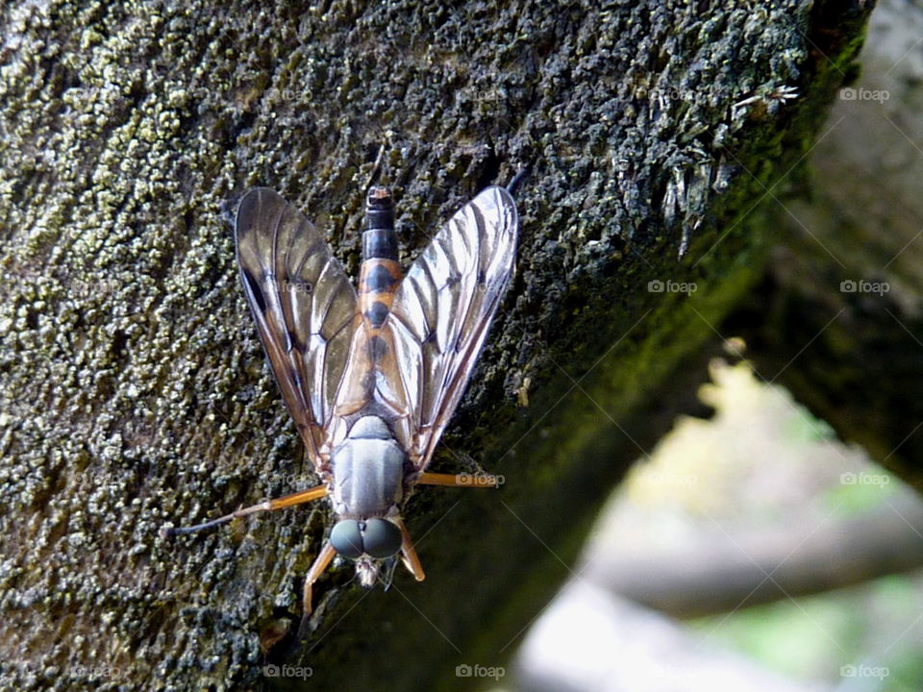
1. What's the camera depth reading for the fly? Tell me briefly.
Somewhere near 4.5 centimetres.
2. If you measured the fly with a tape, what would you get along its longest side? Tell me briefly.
1.5 centimetres.
